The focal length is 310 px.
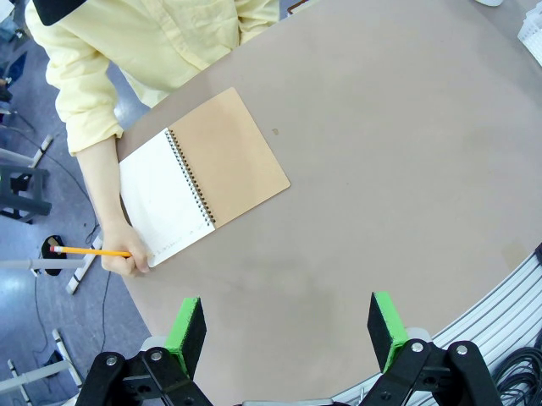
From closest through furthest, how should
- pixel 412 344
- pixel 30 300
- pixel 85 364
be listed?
pixel 412 344
pixel 85 364
pixel 30 300

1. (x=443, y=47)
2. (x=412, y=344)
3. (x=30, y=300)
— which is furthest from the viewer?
(x=30, y=300)

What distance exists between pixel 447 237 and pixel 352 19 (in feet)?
1.363

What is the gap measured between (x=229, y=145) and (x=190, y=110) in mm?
110

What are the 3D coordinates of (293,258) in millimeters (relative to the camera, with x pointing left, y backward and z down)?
(-34, -459, 77)

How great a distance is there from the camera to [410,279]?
16.45 inches

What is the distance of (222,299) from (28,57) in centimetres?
315.1

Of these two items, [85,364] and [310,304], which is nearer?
[310,304]

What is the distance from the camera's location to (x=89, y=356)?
61.71 inches

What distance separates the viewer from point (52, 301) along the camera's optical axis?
1.658 metres

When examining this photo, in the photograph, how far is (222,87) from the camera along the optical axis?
1.689 feet

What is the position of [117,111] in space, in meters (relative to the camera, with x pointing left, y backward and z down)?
(0.930, -1.639, -0.583)

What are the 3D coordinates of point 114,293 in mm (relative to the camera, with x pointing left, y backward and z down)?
(893, -1555, 492)

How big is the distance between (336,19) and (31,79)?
2762 mm

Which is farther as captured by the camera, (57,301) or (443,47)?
(57,301)

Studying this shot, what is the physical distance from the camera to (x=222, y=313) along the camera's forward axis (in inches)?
18.62

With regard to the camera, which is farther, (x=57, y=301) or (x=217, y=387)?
(x=57, y=301)

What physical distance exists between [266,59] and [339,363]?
0.524 metres

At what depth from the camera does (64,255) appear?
1636mm

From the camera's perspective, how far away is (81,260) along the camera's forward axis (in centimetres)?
156.1

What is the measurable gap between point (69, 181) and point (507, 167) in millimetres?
2127

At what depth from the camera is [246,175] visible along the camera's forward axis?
0.486m

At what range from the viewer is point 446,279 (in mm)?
405
